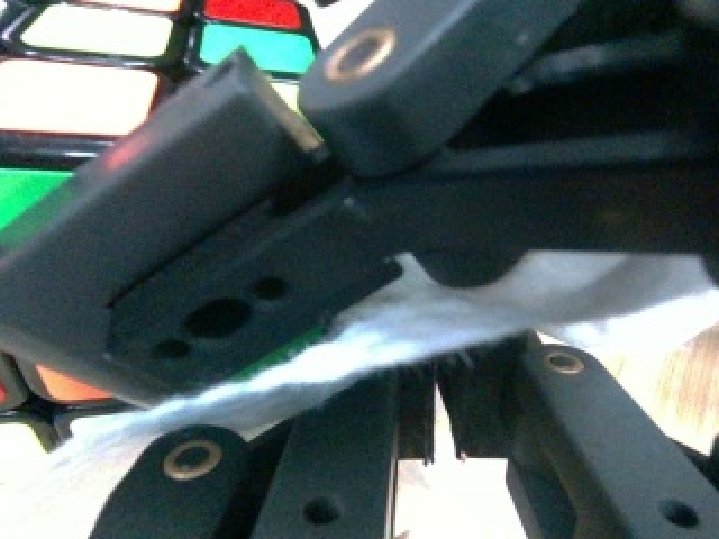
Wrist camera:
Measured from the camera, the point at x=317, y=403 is seven centimetres away.
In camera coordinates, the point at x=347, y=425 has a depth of six centimetres.
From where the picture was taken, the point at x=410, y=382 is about eight centimetres away.
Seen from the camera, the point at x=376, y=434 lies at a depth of six centimetres.
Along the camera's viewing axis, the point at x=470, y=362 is seven centimetres out.
